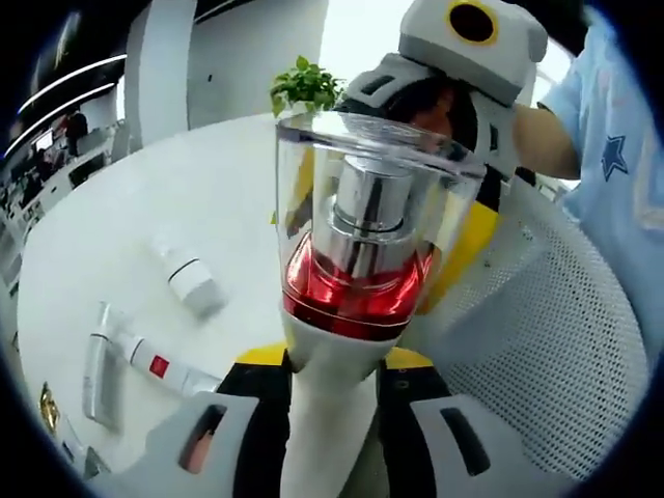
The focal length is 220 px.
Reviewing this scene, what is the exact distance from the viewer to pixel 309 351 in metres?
0.07

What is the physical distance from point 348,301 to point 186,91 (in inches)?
135.10

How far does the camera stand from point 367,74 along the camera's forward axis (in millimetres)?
92

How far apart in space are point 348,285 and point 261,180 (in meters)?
0.40

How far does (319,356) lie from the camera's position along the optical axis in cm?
7.2

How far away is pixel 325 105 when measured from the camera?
935mm

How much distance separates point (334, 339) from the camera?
64mm

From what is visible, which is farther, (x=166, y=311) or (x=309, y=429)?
(x=166, y=311)

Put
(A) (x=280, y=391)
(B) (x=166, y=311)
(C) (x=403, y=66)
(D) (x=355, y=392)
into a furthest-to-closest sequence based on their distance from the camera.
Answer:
(B) (x=166, y=311)
(D) (x=355, y=392)
(C) (x=403, y=66)
(A) (x=280, y=391)

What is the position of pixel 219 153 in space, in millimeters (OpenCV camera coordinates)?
(-346, -284, 541)

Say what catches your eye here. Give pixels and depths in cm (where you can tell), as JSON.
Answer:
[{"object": "small white bottle", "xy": [193, 281], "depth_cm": 16.1}, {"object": "white perforated wall", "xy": [559, 342]}, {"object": "green plant", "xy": [306, 88], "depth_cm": 82.8}, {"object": "white table", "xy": [125, 209]}, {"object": "red-labelled tube", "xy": [156, 364]}]

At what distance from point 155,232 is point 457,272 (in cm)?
35.7

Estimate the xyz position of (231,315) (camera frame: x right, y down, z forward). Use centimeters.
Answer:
(-9.4, 6.1, 17.7)

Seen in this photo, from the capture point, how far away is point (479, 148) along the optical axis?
0.245ft

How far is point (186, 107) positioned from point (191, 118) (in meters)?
0.83

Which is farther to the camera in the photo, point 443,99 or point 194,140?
point 194,140

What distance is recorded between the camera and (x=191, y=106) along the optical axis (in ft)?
8.22

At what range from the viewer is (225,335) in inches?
6.31
